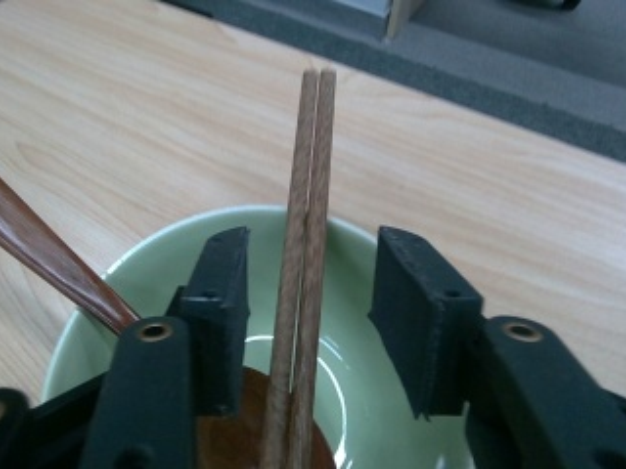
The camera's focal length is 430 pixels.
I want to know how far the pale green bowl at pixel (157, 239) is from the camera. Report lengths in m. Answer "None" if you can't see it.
0.143m

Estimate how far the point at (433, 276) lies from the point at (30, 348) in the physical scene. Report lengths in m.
0.189m

